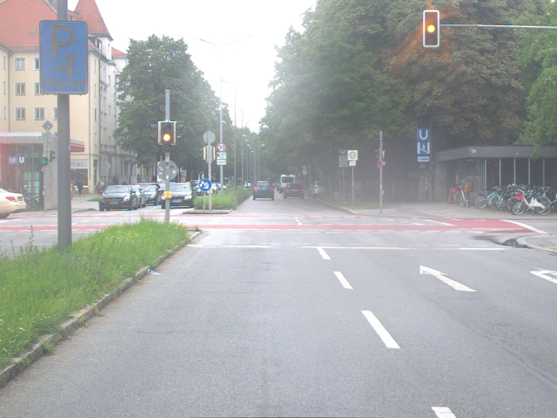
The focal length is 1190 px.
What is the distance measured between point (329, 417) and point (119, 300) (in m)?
6.93

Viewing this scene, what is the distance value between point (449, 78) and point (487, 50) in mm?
2723

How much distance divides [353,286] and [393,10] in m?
59.7

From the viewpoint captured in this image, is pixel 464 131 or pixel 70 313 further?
pixel 464 131

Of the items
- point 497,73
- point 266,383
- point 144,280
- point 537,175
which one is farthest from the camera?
point 497,73

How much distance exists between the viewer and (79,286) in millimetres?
13192

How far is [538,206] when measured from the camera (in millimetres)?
51735

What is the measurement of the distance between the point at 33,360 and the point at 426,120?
6506cm

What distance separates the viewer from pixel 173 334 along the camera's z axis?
1172 centimetres

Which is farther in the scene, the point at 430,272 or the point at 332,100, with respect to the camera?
the point at 332,100

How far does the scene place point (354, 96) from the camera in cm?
7196

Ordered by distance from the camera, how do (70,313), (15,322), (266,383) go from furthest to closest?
(70,313) → (15,322) → (266,383)

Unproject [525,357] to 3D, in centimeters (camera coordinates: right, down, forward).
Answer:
(218, 130, 1052)

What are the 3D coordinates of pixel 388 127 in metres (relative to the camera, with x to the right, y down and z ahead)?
(6.54, -4.80, 70.78)

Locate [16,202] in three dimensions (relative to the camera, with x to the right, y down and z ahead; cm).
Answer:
(-1057, -25, 4814)

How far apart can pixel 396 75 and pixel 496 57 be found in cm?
671

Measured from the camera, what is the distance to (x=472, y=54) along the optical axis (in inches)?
2730

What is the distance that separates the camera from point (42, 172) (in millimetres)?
61633

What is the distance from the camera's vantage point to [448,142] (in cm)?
7362

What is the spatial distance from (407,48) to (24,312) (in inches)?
2631

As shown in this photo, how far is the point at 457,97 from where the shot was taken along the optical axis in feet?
230

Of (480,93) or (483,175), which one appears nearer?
(483,175)

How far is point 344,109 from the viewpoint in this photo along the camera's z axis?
71015 millimetres
